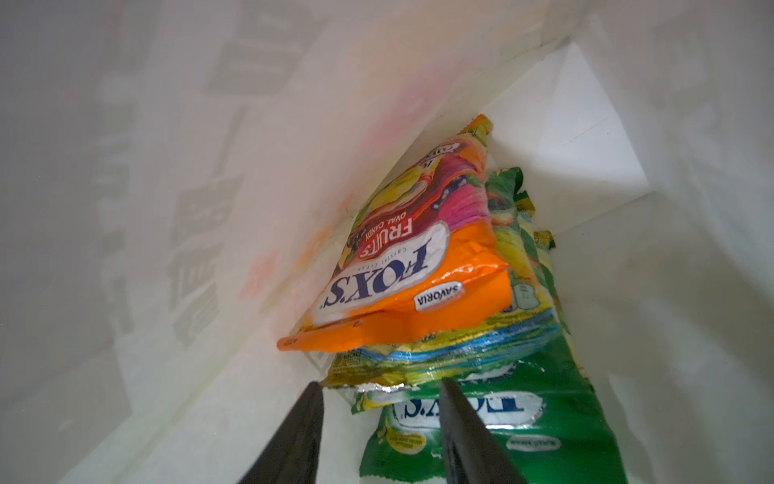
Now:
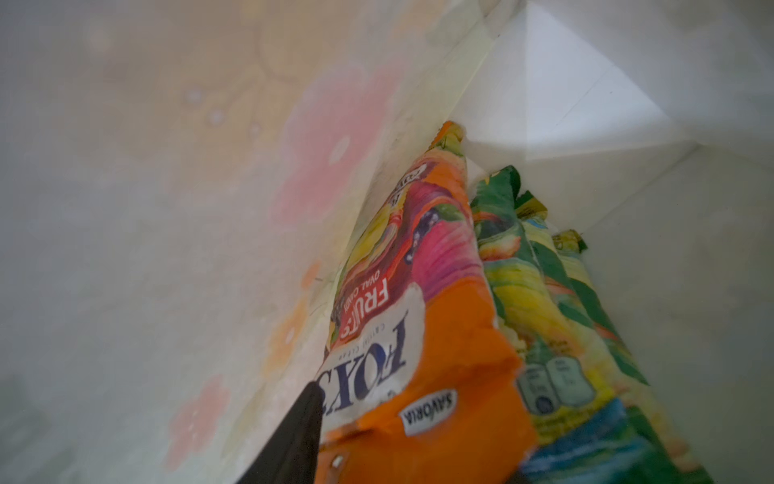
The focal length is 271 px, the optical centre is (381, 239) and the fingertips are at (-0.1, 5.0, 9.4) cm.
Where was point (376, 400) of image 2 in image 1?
[396, 290]
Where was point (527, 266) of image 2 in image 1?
[515, 234]
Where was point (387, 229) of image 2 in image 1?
[417, 184]
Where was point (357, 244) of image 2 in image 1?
[381, 192]
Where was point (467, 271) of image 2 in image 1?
[483, 217]
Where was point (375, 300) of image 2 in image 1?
[399, 232]
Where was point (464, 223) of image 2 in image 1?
[483, 191]
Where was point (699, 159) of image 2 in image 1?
[650, 202]
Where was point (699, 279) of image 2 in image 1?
[624, 279]
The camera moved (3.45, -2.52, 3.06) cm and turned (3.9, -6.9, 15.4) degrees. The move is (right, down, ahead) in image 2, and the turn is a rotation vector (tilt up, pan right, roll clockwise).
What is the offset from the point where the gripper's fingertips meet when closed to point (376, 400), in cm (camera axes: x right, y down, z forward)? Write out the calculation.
Match in image 1: (396, 290)
Lens distortion: small
With the camera's turn undone = (396, 290) rotated by (-3.9, 6.9, -15.4) degrees = (445, 300)
Parallax in y = 300 - 400 = -100 px
Pixels from centre = 300 - 239 = 61 px
Depth = (focal length × move down - pixels from centre × move ahead) / parallax = (271 × (-2.52) - 61 × 3.06) / (-100) = (-682.92 - 186.66) / (-100) = -869.58 / (-100) = 8.7 cm
Right of the camera ≈ -0.2 cm
Down from the camera ≈ 4.8 cm
From the fingertips = (right, down, depth) - fingertips = (-0.2, 4.8, 8.7) - (-0.1, 5.0, 9.4) = (-0.1, -0.2, -0.7) cm
Would the fingertips close on that exact spot? yes
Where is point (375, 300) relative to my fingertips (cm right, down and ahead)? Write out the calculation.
Match in image 1: (399, 232)
Lens distortion: small
With the camera's turn undone = (399, 232) rotated by (-3.9, 6.9, -15.4) degrees = (432, 241)
Parallax in y = 241 - 300 = -59 px
Pixels from centre = 241 - 239 = 2 px
Depth = (focal length × move down - pixels from centre × move ahead) / parallax = (271 × (-2.52) - 2 × 3.06) / (-59) = (-682.92 - 6.12) / (-59) = -689.04 / (-59) = 11.7 cm
Right of the camera = (x - centre x) × depth / focal length = (375 - 381) × 11.7 / 271 = -0.3 cm
Down from the camera = (y - centre y) × depth / focal length = (300 - 239) × 11.7 / 271 = 2.6 cm
From the fingertips = (right, down, depth) - fingertips = (-0.3, 2.6, 11.7) - (-0.1, 5.0, 9.4) = (-0.2, -2.4, 2.3) cm
Would the fingertips close on that exact spot? no
